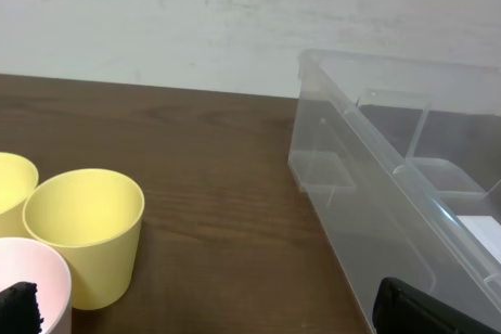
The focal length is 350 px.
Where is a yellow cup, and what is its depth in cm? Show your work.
Position in the image: (85, 206)
Opposite edges: (63, 174), (128, 283)
Size in the image = √((128 - 63)² + (283 - 174)²) = 127 px
Physical size ≈ 9.5 cm
Distance = focal length × physical size / size in the image = 350 × 9.5 / 127 = 26.2 cm
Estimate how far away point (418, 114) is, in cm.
43.9
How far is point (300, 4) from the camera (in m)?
0.534
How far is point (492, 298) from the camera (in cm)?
14.6
